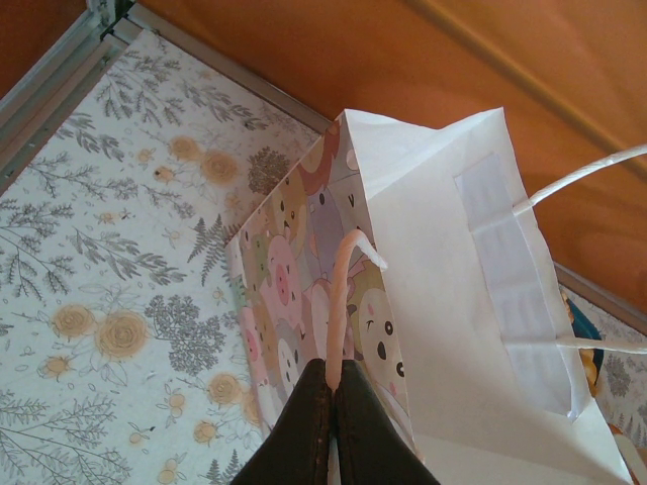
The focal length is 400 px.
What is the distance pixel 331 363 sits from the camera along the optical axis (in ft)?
0.28

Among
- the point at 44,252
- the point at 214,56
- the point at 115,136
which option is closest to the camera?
the point at 44,252

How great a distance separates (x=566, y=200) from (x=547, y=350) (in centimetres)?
40.3

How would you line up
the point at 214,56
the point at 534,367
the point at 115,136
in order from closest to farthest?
the point at 534,367
the point at 115,136
the point at 214,56

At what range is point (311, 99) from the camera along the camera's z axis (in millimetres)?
518

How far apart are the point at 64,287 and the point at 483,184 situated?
34.8 centimetres

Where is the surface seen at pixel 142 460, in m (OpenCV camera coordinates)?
(-0.155, 0.186, 0.331)

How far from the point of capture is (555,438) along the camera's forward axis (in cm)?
20.3

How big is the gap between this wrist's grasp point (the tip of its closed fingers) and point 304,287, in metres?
0.10

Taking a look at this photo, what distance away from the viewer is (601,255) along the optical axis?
1.973 ft

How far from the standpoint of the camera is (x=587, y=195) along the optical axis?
0.51m

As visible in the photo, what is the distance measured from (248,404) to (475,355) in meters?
0.24

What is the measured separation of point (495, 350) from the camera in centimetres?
22.7

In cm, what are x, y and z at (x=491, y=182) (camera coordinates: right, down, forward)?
(9.2, -3.3, 21.7)

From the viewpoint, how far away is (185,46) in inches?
18.11

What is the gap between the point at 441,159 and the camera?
22.3 centimetres

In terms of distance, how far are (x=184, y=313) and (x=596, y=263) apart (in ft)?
2.03

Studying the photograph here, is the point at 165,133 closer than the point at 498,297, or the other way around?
the point at 498,297

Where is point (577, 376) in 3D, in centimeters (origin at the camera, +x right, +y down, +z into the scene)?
(12.6, 6.7, 19.4)

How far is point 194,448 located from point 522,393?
0.28m

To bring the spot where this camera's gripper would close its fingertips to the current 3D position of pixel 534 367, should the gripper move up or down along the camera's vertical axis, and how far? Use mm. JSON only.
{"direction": "down", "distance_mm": 35}

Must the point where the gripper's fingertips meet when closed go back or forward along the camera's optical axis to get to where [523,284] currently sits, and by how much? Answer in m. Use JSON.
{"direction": "forward", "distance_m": 0.114}

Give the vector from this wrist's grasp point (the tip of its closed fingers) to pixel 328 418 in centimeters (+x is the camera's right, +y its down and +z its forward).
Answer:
(-0.1, 0.0, -2.4)

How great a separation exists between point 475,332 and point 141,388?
0.29 meters

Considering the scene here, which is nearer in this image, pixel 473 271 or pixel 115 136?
pixel 473 271

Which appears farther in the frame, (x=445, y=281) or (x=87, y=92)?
(x=87, y=92)

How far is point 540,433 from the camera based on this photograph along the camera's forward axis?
0.681 feet
